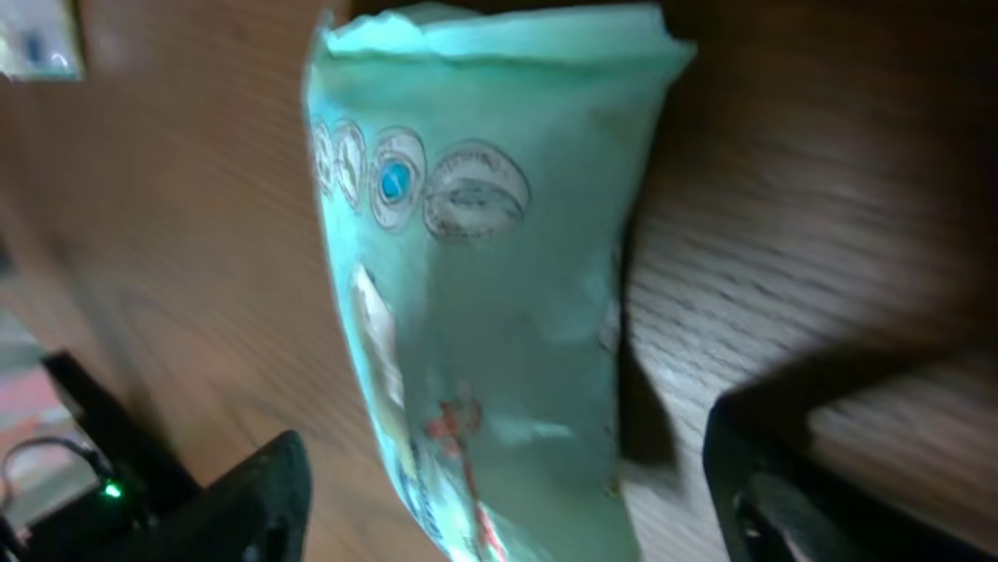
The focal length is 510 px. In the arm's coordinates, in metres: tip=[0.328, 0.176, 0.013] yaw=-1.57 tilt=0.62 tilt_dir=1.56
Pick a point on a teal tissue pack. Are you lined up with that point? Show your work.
Teal tissue pack: pixel (484, 114)
Where the gripper would land, going straight down: (493, 464)
Gap right in the picture ≈ 0.000 m
Gap up in the picture ≈ 0.062 m
Picture right, in the arm's axes = (cos(yaw), sin(yaw)) = (cos(-1.57), sin(-1.57)) = (0.001, -1.000)
Picture up, in the arm's axes = (-sin(yaw), cos(yaw)) = (1.000, 0.001)
Move = gap right × picture right + gap up × picture up = 0.000 × (0.001, -1.000) + 0.062 × (1.000, 0.001) = (0.062, 0.000) m
Target = tip + move = (0.328, 0.176) + (0.062, 0.000) = (0.390, 0.176) m
Distance to move = √(0.062² + 0.000²) = 0.062 m
Lined up (within 0.02 m)? 0.062 ≥ 0.02, so no
